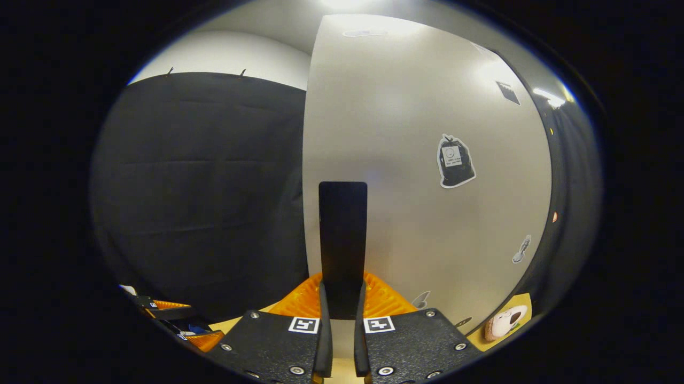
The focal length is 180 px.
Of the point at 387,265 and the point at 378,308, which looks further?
the point at 387,265

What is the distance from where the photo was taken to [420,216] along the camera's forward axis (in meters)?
0.134

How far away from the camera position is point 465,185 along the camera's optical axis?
0.128 m

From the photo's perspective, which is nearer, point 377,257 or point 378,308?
point 378,308

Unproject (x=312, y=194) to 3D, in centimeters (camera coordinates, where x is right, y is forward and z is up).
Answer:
(-2.9, 16.4, 0.2)

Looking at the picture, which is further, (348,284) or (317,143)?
(317,143)

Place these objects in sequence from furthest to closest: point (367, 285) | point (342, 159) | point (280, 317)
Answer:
1. point (342, 159)
2. point (367, 285)
3. point (280, 317)

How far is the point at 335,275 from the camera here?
11.9 centimetres

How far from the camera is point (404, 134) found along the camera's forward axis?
0.143 m

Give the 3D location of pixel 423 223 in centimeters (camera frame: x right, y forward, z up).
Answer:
(6.9, 13.4, -2.7)

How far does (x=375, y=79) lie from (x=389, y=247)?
19.7 cm

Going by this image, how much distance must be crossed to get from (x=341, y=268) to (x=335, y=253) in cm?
1.5

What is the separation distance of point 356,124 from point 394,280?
0.174 m

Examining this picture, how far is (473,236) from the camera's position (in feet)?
0.400

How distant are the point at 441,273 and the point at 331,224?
0.405ft

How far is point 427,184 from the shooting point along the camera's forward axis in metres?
0.137

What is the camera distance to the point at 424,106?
0.140 meters

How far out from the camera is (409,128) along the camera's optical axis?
14.2cm

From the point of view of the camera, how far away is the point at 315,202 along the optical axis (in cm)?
16.3

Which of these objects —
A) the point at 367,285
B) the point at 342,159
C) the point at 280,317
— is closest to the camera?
the point at 280,317

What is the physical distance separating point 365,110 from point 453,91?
10.6cm

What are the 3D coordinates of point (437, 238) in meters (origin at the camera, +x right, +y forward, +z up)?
(0.084, 0.131, -0.043)
